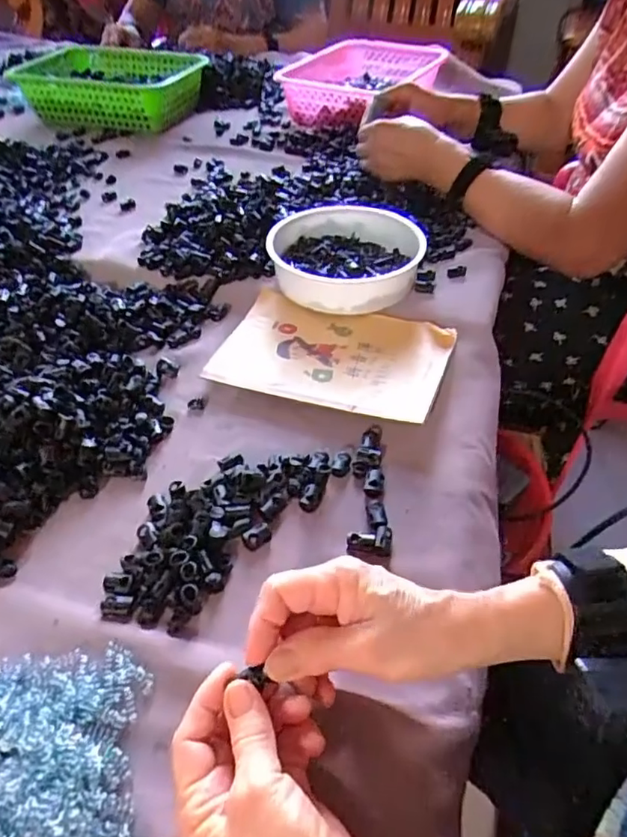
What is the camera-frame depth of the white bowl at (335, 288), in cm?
61.7
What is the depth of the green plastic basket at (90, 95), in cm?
99.4
